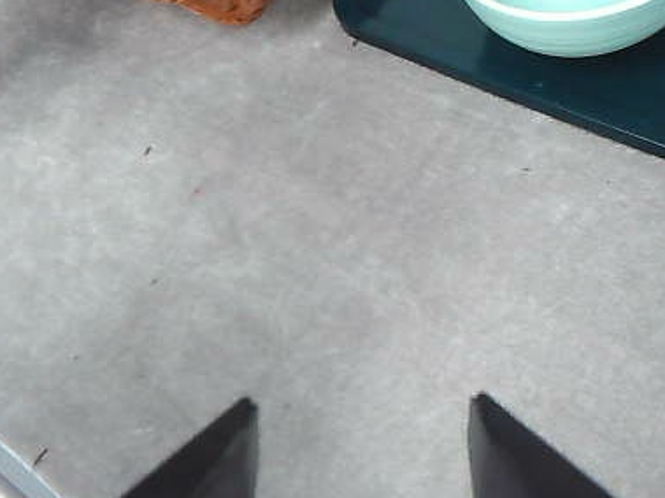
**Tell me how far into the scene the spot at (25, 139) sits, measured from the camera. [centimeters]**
45.2

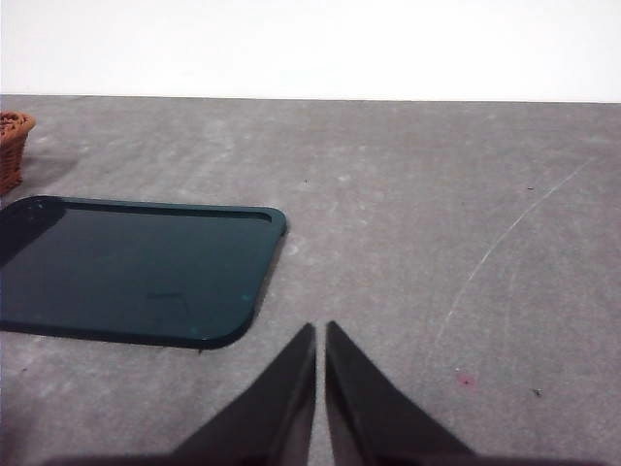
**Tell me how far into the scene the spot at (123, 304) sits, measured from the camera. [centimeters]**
30.5

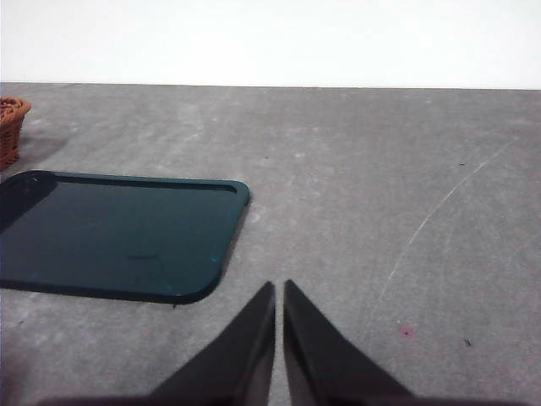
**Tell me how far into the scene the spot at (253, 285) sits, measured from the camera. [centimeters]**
28.8

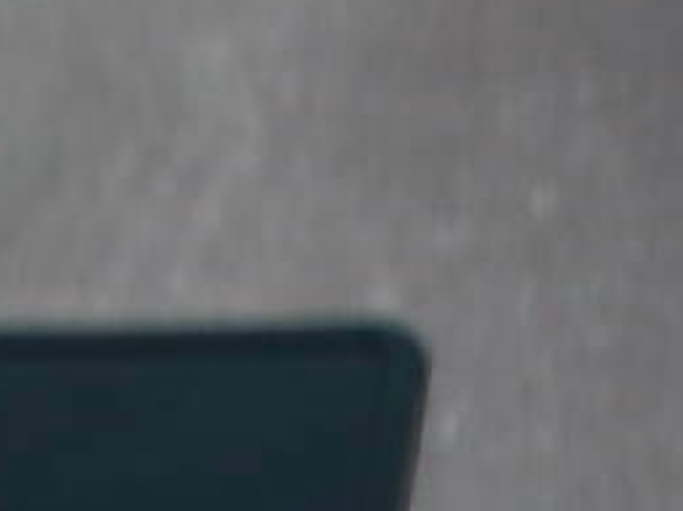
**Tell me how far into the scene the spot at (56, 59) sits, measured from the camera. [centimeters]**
71.7

